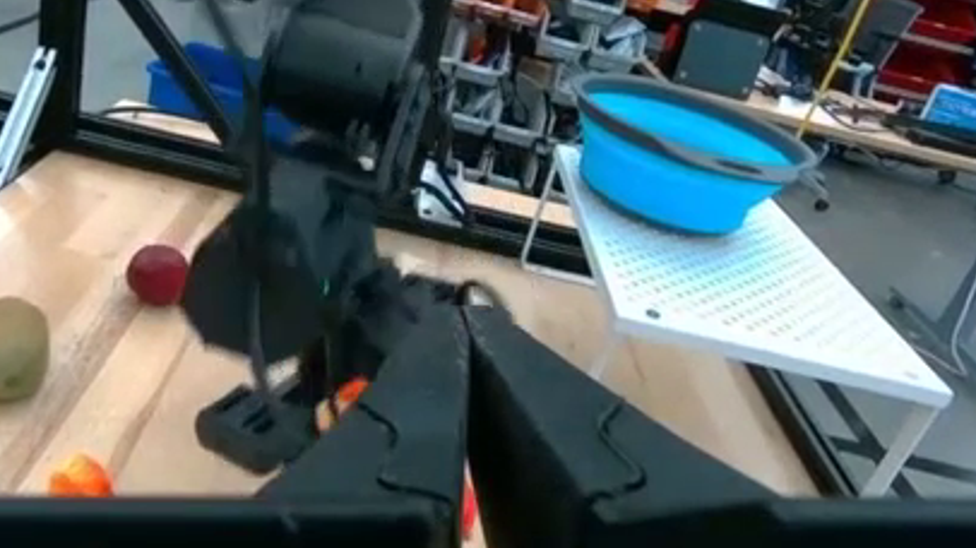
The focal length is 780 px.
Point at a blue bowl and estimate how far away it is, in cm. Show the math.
Location: (683, 162)
Edges: (582, 123), (776, 194)
Size in the image = √((776 - 582)² + (194 - 123)²) = 207 px
Actual size ≈ 15.3 cm
Distance from the camera = focal length · actual size / size in the image = 780 · 15.3 / 207 = 57.7 cm
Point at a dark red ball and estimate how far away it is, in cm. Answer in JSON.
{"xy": [162, 267], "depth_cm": 60.0}
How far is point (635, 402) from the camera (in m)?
0.64
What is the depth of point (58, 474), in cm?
42.0
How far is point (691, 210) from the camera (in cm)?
59.2
